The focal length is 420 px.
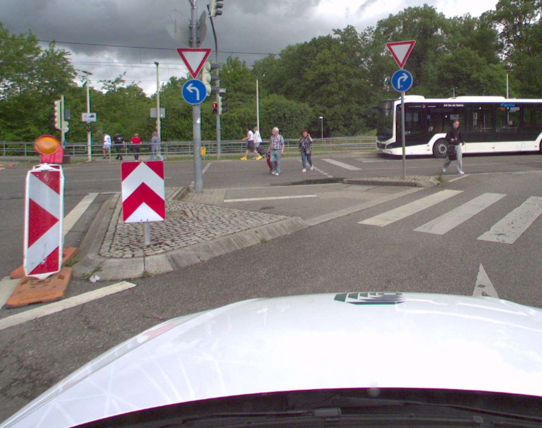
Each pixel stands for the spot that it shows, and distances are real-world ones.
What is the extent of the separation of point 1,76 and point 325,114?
36.8 meters

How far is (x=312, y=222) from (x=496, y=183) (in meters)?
6.07

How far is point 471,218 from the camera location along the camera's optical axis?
6652 millimetres

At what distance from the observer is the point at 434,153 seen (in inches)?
741

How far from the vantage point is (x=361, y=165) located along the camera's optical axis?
16404mm

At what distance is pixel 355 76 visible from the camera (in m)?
59.9

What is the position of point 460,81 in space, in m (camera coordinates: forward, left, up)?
(44.05, -22.15, 14.97)

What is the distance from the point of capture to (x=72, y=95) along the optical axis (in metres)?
39.0

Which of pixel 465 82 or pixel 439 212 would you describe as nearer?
pixel 439 212

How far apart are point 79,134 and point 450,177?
108 ft

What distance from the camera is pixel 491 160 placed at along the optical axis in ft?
55.0

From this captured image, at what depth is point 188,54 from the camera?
10167 millimetres

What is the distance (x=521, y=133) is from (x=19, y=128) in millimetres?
37404

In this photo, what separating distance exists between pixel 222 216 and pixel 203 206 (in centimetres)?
127

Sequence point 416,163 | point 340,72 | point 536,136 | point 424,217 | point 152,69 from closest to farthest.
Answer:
point 424,217 < point 416,163 < point 536,136 < point 152,69 < point 340,72

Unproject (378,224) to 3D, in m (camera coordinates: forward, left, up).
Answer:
(6.76, -1.78, -0.20)

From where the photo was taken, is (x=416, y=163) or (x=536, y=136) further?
(x=536, y=136)

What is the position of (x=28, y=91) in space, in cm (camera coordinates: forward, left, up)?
(3615, 1827, 965)

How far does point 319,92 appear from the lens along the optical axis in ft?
202

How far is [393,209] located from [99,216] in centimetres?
498

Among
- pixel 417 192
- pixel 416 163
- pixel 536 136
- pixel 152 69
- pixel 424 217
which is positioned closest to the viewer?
pixel 424 217

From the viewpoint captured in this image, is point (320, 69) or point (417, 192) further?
point (320, 69)

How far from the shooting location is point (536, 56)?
185ft
